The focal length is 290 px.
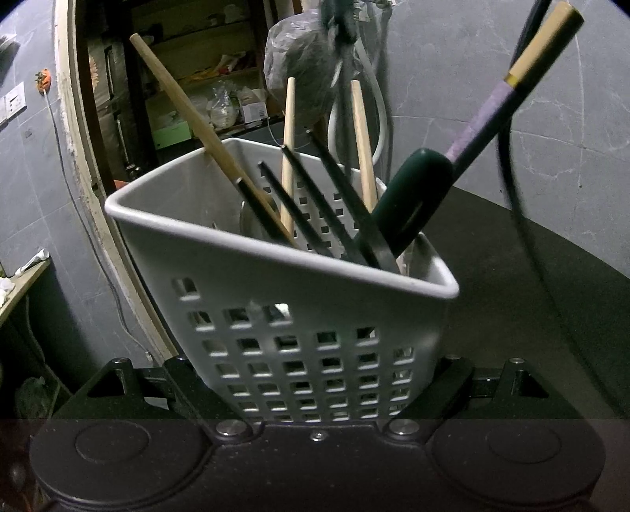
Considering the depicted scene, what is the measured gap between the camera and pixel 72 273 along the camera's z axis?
669 mm

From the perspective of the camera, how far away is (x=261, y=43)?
56.76 inches

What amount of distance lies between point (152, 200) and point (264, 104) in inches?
78.96

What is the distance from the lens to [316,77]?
0.56 metres

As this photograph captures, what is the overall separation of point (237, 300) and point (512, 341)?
0.784 feet

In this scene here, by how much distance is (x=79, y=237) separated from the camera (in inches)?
25.23

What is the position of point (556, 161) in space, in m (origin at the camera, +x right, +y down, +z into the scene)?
(0.355, -0.167, 0.309)

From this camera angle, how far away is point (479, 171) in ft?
1.58

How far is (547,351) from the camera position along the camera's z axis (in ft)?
0.61

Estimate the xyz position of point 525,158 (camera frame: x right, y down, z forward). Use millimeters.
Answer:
(337, -187, 367)

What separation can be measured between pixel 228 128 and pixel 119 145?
0.77m

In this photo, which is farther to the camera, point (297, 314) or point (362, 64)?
point (362, 64)

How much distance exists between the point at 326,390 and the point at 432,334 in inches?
1.38

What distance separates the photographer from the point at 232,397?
8.4 centimetres

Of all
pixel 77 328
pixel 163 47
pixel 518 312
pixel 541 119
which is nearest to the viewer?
pixel 518 312

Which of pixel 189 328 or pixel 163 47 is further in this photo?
pixel 163 47

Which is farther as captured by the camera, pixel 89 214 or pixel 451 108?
pixel 89 214

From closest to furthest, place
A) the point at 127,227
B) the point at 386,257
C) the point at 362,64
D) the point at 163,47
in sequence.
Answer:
the point at 127,227, the point at 386,257, the point at 362,64, the point at 163,47

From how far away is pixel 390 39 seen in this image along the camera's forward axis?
0.55 meters

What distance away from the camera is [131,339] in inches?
33.04

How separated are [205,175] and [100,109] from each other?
1.64 m

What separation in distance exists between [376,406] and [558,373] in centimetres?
19.2

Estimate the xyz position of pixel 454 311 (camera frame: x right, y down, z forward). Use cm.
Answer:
(12.8, 3.6, 25.5)
